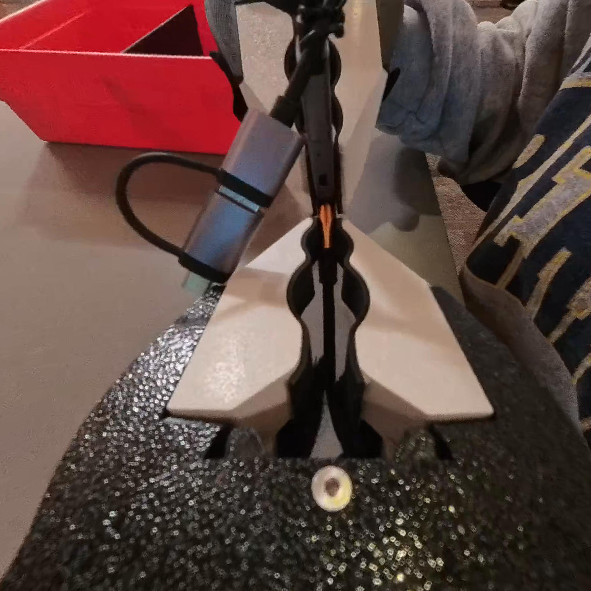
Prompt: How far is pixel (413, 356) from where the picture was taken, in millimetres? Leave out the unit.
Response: 75

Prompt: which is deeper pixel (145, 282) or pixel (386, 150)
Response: pixel (386, 150)

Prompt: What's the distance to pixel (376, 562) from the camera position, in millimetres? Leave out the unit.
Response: 46

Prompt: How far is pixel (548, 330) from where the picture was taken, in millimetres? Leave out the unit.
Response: 180

